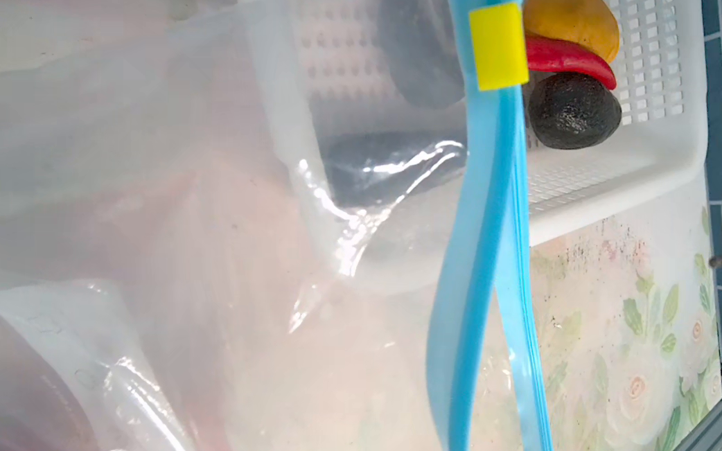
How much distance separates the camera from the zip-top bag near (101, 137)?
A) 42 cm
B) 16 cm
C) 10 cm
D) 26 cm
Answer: D
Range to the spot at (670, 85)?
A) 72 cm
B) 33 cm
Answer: B
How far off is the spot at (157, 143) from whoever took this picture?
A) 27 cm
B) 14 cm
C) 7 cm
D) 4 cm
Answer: A
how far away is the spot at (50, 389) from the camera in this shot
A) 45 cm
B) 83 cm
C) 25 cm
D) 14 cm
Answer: C
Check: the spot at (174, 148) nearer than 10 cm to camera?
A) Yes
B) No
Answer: B
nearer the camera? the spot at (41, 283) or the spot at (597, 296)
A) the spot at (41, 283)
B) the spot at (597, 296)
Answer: A
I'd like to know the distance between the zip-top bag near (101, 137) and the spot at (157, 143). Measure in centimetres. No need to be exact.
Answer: 2 cm
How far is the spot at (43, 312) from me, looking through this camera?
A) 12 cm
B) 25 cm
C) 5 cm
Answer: B
